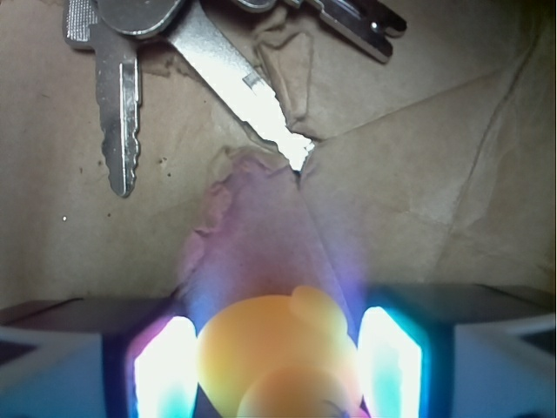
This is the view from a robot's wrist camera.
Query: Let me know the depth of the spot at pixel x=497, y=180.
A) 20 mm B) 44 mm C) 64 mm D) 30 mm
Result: C) 64 mm
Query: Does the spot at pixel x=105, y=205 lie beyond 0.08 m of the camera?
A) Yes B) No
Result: B) No
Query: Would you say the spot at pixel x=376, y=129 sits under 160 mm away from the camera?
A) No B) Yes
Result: B) Yes
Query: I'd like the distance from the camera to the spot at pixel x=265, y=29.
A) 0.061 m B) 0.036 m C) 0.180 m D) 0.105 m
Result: A) 0.061 m
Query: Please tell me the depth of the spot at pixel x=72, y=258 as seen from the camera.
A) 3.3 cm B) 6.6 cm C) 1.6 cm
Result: B) 6.6 cm
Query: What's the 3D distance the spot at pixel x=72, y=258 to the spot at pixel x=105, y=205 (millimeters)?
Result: 16 mm
